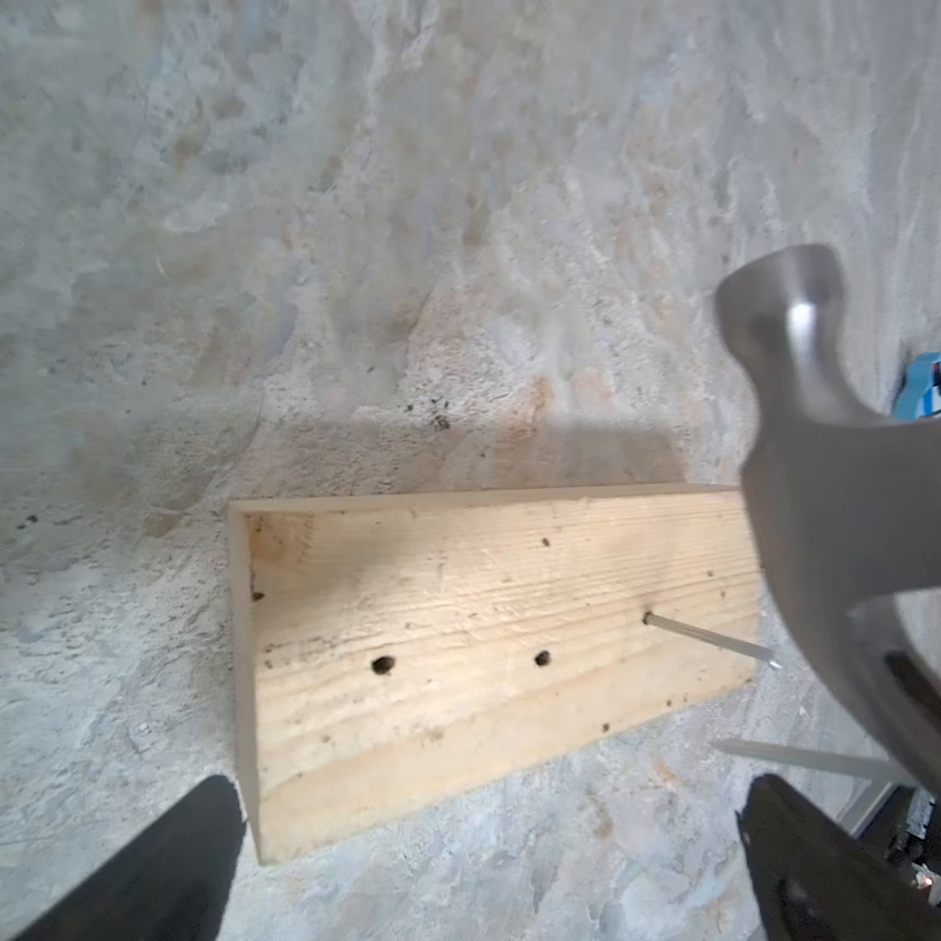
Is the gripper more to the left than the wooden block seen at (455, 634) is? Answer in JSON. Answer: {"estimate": false}
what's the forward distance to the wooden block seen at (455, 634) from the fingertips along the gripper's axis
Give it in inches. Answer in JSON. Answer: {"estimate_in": 1.9}
